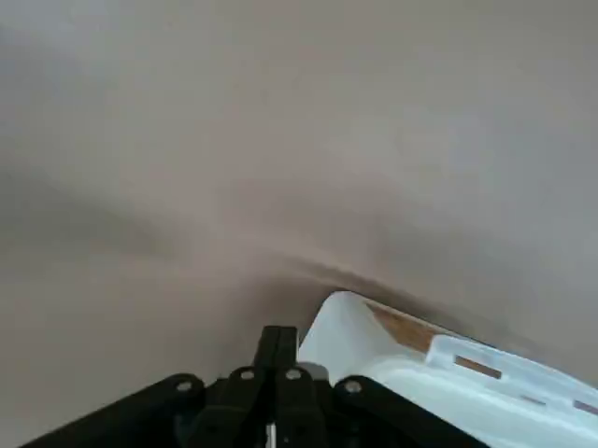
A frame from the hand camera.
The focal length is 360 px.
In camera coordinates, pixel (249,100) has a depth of 248 mm.
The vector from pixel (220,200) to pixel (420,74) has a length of 172 mm.
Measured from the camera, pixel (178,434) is 76 mm away.
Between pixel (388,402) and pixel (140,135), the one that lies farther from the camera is pixel (140,135).
